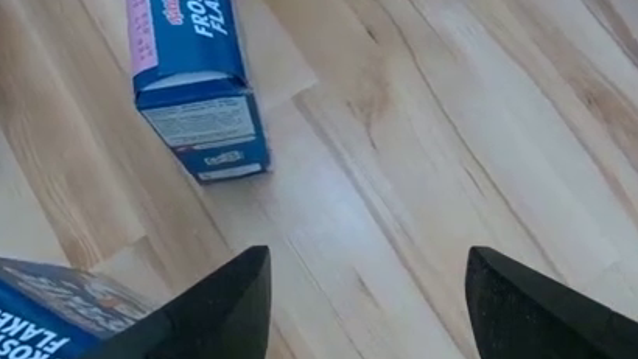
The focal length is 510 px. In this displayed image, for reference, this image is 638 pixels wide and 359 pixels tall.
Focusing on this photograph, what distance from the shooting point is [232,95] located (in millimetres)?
179

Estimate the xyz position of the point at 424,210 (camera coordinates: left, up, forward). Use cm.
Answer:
(-6.0, -1.8, 28.8)

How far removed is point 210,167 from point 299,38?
4.31 inches

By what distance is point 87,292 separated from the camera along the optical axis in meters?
0.208

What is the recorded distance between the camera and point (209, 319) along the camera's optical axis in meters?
0.070

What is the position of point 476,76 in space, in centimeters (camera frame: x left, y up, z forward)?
(-9.8, 6.3, 31.0)

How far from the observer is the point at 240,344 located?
0.078 m

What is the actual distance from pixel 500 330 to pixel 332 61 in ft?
0.803

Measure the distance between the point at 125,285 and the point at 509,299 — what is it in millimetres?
237

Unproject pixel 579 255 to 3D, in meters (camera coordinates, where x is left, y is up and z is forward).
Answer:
(-0.149, -0.044, 0.283)

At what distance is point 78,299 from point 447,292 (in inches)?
7.27

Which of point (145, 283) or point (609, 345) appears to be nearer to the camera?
point (609, 345)

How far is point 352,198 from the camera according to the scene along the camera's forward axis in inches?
11.37

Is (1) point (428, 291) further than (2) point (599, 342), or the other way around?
(1) point (428, 291)

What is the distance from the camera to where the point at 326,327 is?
0.271 m

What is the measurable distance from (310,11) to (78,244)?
0.196 m

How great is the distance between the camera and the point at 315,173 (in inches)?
11.50

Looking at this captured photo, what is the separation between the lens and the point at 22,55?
12.07 inches

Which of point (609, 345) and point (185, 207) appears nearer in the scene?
point (609, 345)

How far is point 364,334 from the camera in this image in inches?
10.62

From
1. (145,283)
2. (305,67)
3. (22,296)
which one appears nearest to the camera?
(22,296)

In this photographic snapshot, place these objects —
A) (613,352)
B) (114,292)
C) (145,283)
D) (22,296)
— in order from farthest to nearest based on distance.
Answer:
1. (145,283)
2. (114,292)
3. (22,296)
4. (613,352)

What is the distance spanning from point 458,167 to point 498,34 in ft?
0.306
